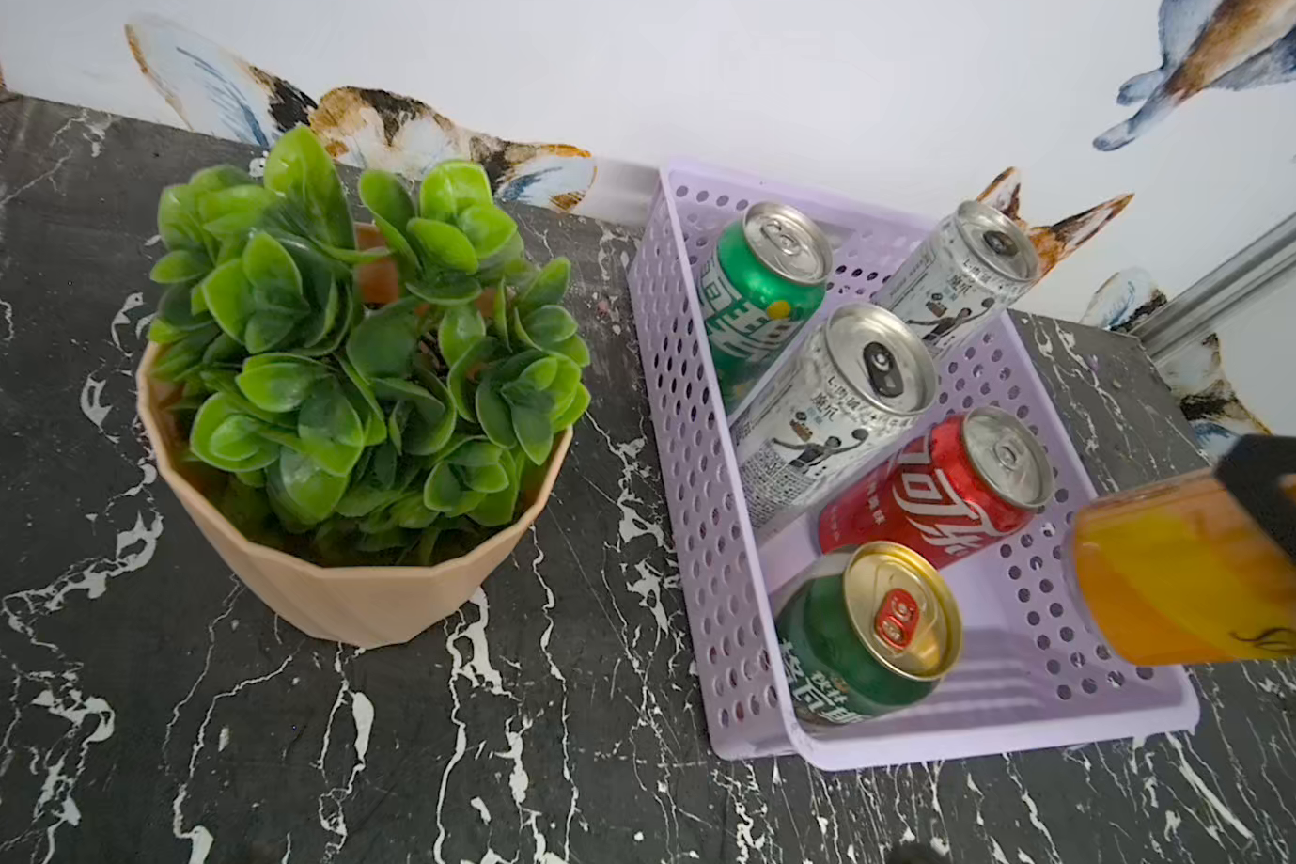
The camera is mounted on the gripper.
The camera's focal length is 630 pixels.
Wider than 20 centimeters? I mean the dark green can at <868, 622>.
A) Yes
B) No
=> B) No
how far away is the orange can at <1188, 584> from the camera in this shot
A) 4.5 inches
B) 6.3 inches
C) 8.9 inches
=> C) 8.9 inches
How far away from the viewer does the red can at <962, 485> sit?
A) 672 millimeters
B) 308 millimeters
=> B) 308 millimeters
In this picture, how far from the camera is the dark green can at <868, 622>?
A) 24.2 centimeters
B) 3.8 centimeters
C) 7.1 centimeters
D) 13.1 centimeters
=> A) 24.2 centimeters
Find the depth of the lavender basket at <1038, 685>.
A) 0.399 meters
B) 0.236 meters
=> A) 0.399 meters
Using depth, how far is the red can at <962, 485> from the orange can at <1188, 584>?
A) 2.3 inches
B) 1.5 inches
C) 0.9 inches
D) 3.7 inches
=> D) 3.7 inches
